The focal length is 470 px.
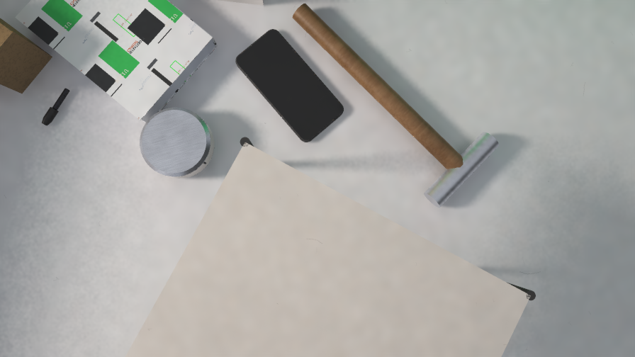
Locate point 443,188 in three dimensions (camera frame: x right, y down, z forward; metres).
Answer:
(0.156, 0.013, 0.582)

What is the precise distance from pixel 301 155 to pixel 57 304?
0.35 metres

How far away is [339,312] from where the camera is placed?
40.0 cm

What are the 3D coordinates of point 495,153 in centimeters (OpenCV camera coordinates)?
(23.4, -3.3, 61.5)

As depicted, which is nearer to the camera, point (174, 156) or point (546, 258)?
point (174, 156)

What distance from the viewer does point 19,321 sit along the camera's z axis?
575mm

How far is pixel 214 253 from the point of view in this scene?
0.40 meters

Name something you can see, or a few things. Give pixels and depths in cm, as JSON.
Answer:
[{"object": "book", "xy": [124, 46], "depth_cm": 57.4}, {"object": "phone", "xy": [289, 85], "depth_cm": 60.2}, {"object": "plug", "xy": [53, 110], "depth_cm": 58.6}, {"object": "hammer", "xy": [402, 111], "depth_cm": 58.8}]

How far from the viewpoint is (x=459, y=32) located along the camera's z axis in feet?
2.05

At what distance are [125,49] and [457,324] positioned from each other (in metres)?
0.48

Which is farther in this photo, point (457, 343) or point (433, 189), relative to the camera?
point (433, 189)

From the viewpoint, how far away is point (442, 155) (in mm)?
588

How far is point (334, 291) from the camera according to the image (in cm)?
40.1

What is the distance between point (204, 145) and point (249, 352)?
26.5 cm

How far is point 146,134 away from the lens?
1.849 ft

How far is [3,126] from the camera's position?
592mm

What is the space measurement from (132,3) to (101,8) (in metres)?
0.04

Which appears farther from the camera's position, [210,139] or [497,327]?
[210,139]
